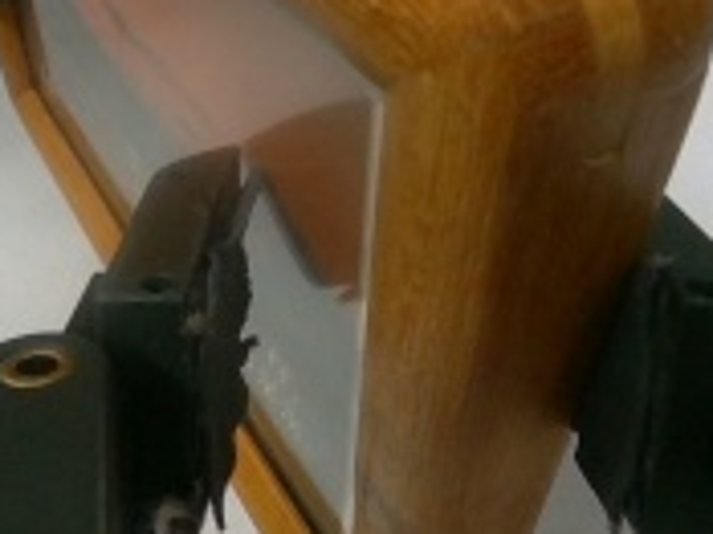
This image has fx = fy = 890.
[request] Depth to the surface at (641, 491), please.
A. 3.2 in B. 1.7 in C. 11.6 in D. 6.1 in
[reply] A. 3.2 in
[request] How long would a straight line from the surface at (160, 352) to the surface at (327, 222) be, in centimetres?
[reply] 2.1 cm
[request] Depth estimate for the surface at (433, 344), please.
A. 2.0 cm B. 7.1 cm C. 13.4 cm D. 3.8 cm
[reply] B. 7.1 cm
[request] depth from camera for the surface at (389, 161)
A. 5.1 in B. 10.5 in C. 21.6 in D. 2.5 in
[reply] D. 2.5 in
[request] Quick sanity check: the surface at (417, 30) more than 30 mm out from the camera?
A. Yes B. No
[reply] A. Yes
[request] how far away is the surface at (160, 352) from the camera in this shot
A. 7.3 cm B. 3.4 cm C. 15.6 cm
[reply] A. 7.3 cm
